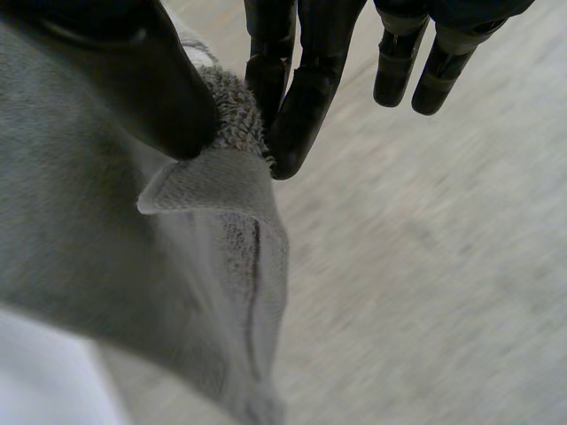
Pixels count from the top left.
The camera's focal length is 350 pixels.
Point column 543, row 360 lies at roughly 48 cm from the camera.
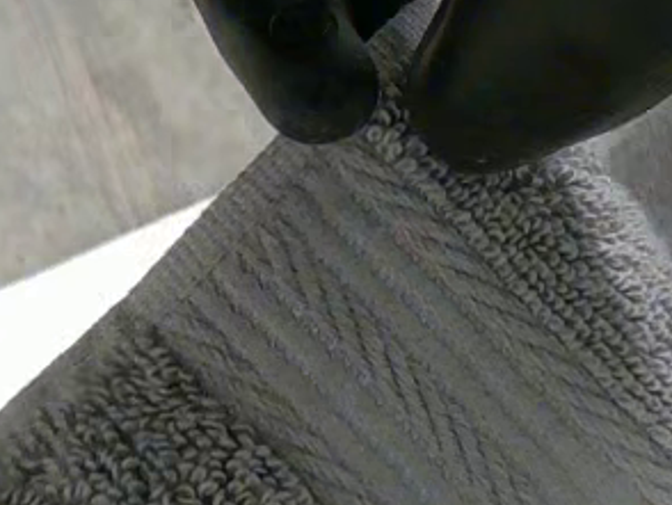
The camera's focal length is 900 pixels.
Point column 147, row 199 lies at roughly 71 cm from the camera.
